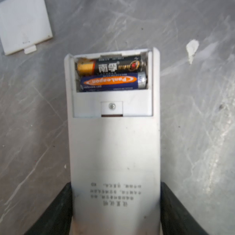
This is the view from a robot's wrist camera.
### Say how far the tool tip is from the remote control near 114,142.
It measures 1.5 in.

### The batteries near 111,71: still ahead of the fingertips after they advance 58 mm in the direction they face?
no

